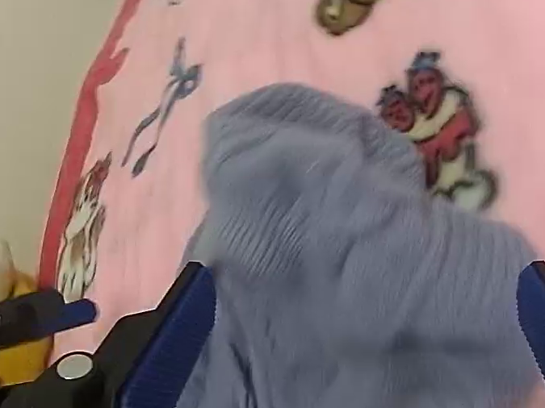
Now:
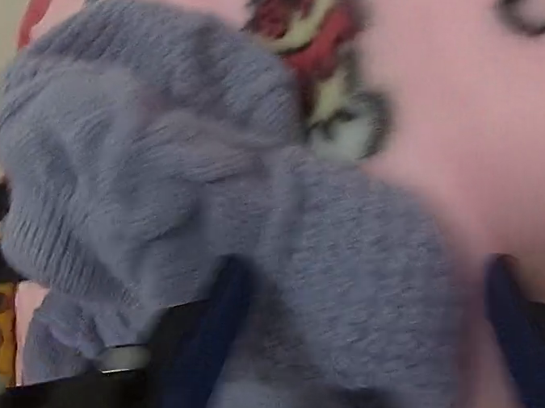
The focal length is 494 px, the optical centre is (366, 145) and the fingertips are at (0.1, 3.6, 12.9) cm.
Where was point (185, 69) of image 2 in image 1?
[358, 142]
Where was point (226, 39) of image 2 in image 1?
[376, 127]
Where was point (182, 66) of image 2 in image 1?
[355, 139]
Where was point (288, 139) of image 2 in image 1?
[425, 196]
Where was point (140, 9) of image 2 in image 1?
[315, 94]
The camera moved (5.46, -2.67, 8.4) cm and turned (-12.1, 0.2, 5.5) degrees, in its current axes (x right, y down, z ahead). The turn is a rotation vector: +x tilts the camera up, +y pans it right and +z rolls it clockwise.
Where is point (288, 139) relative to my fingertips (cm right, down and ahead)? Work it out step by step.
Match in image 1: (425, 196)
Lens distortion: small
Corrected for the turn = (425, 196) rotated by (12.1, -0.2, -5.5) degrees = (423, 86)
Disparity in x = 423 - 288 = 135 px
Pixels from centre = 423 - 366 = 57 px
Depth = (focal length * move right - pixels from centre * move ahead) / disparity = (494 * 5.46 - 57 * 8.4) / 135 = (2697.24 - 478.8) / 135 = 2218.44 / 135 = 16.4 cm
Right of the camera = (x - centre x) * depth / focal length = (288 - 366) * 16.4 / 494 = -2.6 cm
Down from the camera = (y - centre y) * depth / focal length = (139 - 145) * 16.4 / 494 = -0.2 cm
Offset = (right, down, depth) - fingertips = (-2.6, -0.2, 16.4) - (0.1, 3.6, 12.9) = (-2.7, -3.8, 3.5) cm
Between the fingers? no
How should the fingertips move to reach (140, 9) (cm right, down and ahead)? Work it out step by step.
Match in image 1: (315, 94)
Lens distortion: too large to triangulate
Depth ≈ 16.1 cm
Right of the camera ≈ -8.2 cm
Down from the camera ≈ -4.9 cm
Offset = (right, down, depth) - fingertips = (-8.2, -4.9, 16.1) - (0.1, 3.6, 12.9) = (-8.3, -8.5, 3.2) cm
Between the fingers? no
